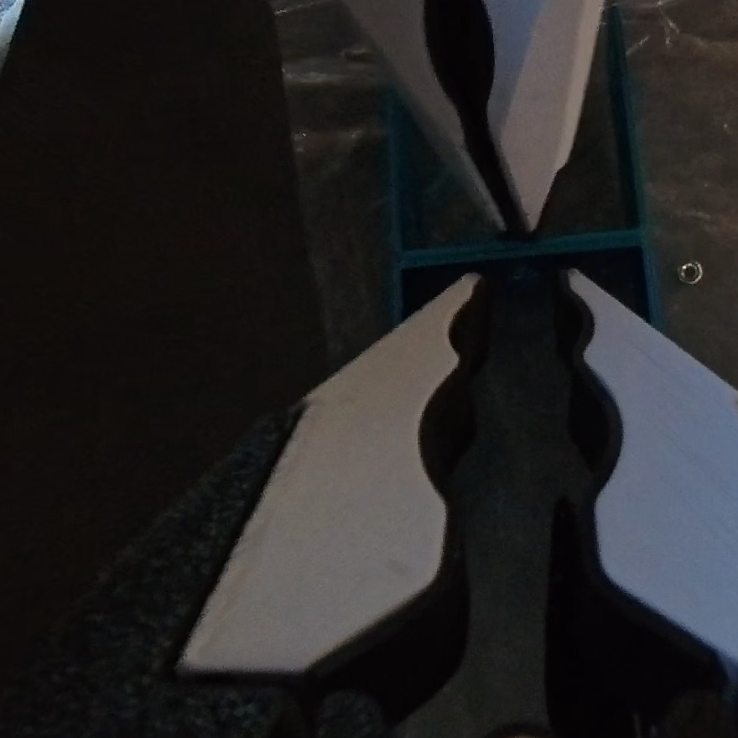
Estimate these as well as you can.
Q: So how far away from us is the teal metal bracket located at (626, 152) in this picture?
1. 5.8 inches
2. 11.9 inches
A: 1
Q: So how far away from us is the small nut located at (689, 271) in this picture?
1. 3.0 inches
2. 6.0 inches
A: 2
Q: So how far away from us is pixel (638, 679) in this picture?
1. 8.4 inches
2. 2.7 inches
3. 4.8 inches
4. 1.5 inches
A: 2
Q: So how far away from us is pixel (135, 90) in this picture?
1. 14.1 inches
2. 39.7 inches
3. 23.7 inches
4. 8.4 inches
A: 4
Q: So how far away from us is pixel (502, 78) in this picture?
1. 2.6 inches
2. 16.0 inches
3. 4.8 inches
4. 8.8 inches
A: 3
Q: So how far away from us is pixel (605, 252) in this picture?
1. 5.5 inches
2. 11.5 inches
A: 1
